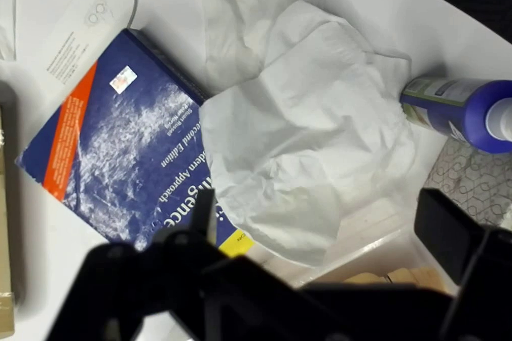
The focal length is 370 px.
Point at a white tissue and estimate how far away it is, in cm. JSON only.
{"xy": [310, 146], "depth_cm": 32.4}
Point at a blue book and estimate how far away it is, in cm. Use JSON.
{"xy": [114, 156], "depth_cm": 37.4}
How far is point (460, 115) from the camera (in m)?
0.262
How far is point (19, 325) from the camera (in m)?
0.480
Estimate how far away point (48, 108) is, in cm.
41.2
